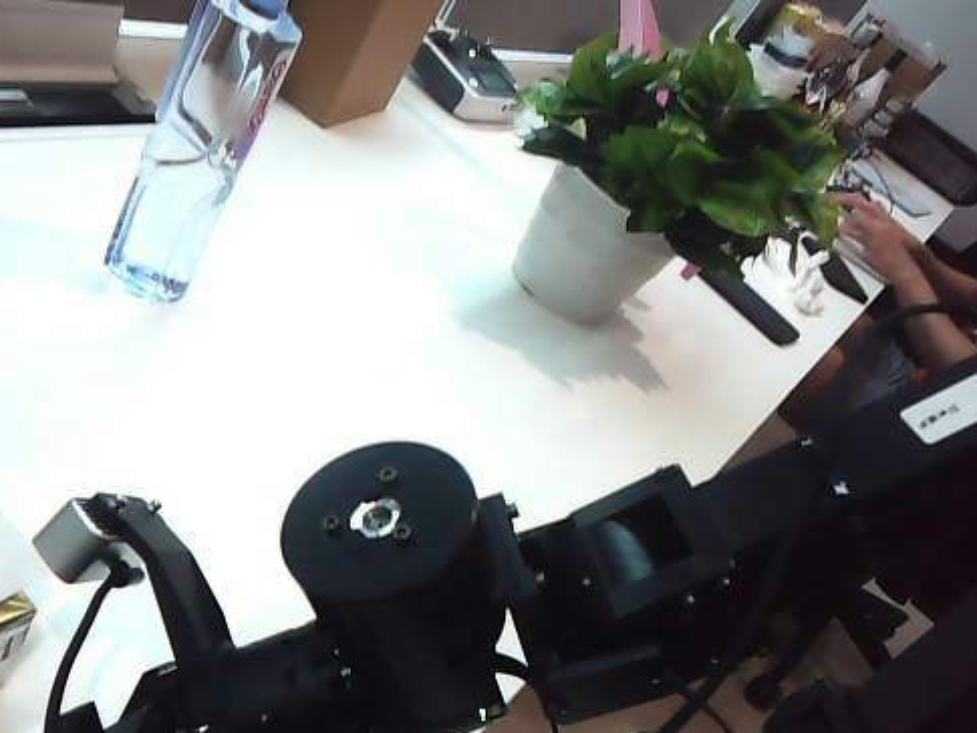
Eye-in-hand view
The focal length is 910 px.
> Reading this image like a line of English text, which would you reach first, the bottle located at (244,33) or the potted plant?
the bottle
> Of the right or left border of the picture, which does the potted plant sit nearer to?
right
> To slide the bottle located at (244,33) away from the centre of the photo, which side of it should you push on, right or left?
right
